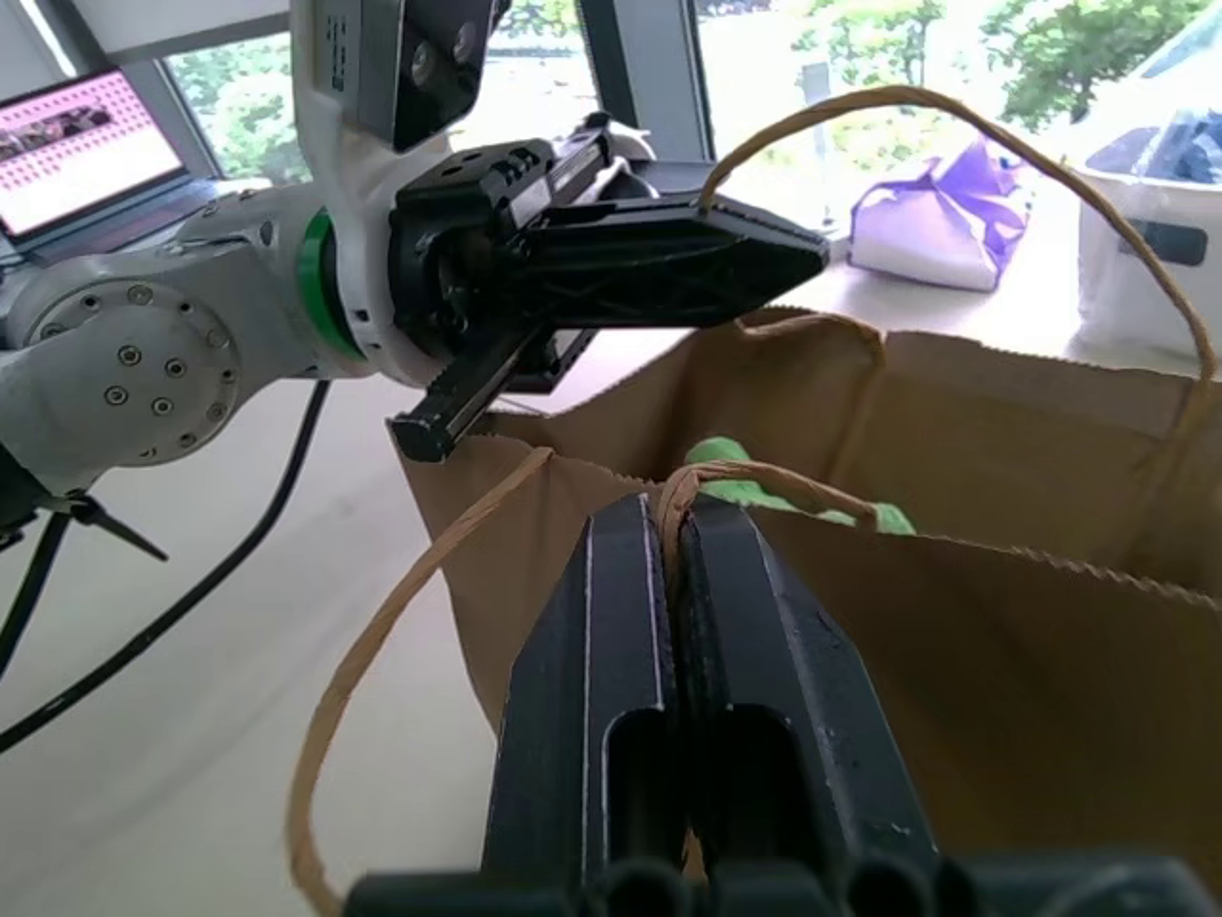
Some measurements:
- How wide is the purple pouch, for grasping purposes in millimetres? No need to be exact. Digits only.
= 105
